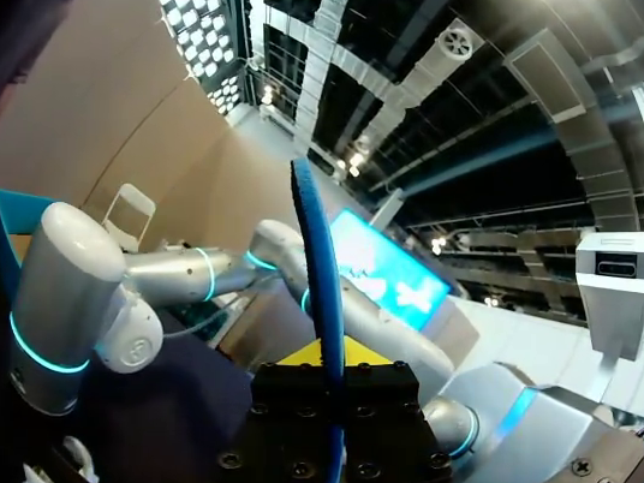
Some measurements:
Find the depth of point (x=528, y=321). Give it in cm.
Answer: 188.5 cm.
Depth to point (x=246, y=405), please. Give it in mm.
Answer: 738 mm.
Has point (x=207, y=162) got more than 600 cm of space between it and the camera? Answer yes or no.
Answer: No.
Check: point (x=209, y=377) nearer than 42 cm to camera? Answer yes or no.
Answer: No.
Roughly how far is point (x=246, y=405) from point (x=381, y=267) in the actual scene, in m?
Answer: 1.364 m.
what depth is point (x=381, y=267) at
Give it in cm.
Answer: 183.5 cm.
